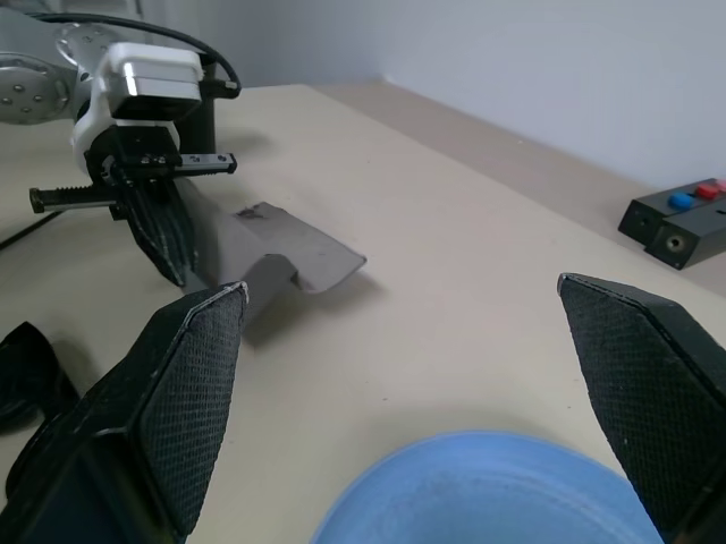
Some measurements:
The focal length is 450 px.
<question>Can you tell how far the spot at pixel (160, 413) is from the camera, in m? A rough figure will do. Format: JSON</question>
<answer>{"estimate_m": 0.06}</answer>
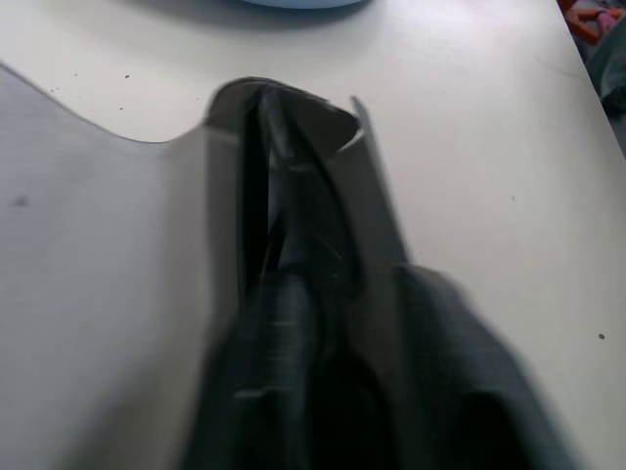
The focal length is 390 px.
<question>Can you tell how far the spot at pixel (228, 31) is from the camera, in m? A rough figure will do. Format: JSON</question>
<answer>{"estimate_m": 0.17}</answer>
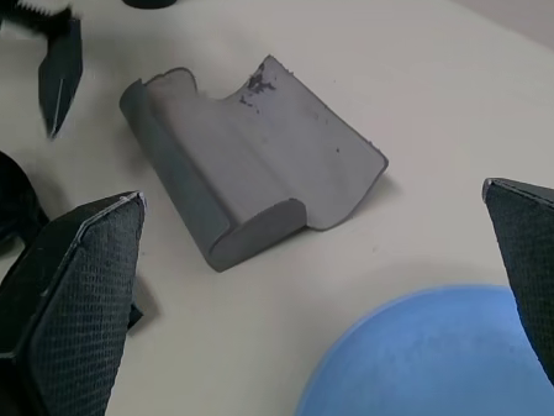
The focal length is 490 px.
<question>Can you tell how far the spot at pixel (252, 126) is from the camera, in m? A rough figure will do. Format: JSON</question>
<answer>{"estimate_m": 0.35}</answer>
